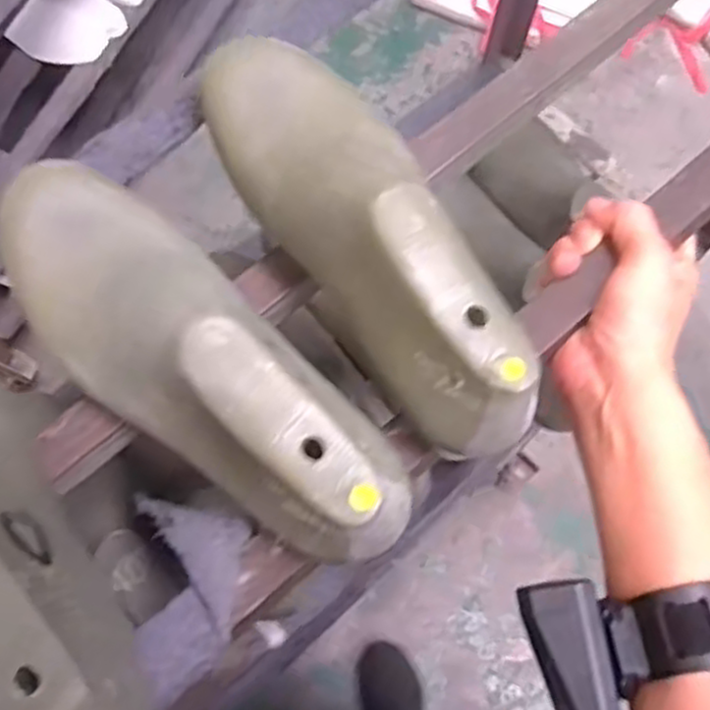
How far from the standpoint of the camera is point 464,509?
4.529ft

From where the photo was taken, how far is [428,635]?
1358 millimetres

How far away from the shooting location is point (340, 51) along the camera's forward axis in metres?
1.789

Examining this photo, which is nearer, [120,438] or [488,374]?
[488,374]

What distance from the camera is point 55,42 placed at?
53.05 inches

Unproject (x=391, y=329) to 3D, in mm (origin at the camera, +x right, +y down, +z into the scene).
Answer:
(16, -11, 341)

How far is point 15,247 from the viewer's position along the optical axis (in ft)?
1.202

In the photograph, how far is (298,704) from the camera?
4.325 feet

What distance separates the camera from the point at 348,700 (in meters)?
1.319

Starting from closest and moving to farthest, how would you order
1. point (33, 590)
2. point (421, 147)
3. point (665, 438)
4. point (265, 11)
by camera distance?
point (33, 590), point (665, 438), point (421, 147), point (265, 11)

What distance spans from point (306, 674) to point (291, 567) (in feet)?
3.543

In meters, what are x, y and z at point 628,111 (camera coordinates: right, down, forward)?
(0.635, -0.564, 1.836)

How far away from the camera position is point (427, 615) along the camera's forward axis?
136.3 cm

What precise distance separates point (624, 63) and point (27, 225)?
1770 millimetres

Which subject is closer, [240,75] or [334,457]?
[334,457]

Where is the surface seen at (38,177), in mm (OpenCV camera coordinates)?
(-155, -87, 373)

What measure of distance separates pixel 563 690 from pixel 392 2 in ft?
6.086

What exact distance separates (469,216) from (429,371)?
299 millimetres

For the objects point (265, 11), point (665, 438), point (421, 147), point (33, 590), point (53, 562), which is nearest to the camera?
point (33, 590)

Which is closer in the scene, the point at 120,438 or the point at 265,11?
the point at 120,438

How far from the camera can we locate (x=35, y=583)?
0.930 ft

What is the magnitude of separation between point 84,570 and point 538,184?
1.558 feet
